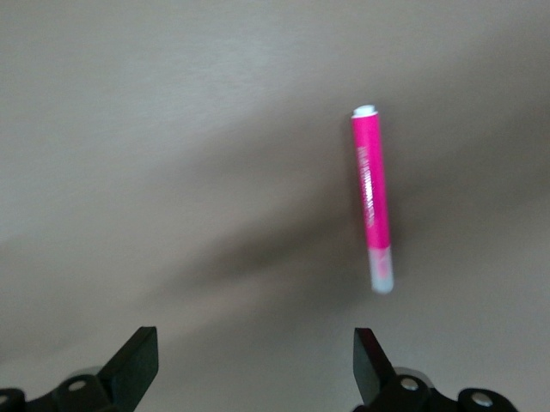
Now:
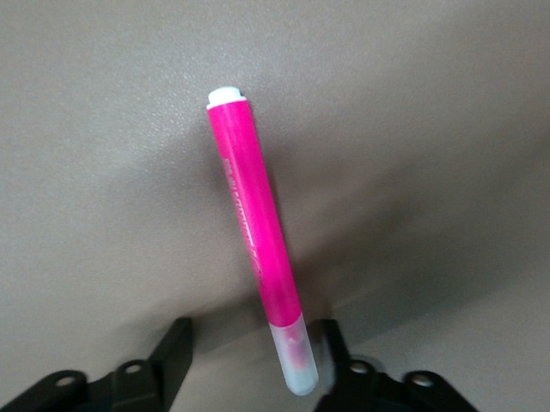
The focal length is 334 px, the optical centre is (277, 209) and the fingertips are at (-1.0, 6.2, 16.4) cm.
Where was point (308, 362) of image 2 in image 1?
[388, 273]
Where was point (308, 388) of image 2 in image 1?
[387, 289]
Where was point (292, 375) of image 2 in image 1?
[378, 280]
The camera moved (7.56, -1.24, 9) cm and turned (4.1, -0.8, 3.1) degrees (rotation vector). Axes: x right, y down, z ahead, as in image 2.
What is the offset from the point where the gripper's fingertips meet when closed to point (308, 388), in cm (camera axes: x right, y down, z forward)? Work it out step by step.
Same point in image 1: (387, 289)
Lens distortion: small
With the camera's turn undone = (387, 289) rotated by (-4.1, 0.8, -3.1) degrees = (399, 309)
Disparity in x = 399 - 308 = 91 px
Pixels from centre = 399 - 277 = 122 px
Depth = (focal length * move right - pixels from centre * move ahead) / disparity = (334 * 7.56 - 122 * 9) / 91 = (2525.04 - 1098) / 91 = 1427.04 / 91 = 15.7 cm
Right of the camera = (x - centre x) * depth / focal length = (308 - 277) * 15.7 / 334 = 1.5 cm
Down from the camera = (y - centre y) * depth / focal length = (388 - 209) * 15.7 / 334 = 8.4 cm
From the fingertips = (right, down, depth) - fingertips = (1.5, 8.4, 15.7) - (-1.0, 6.2, 16.4) = (2.5, 2.2, -0.7) cm
Between the fingers? no
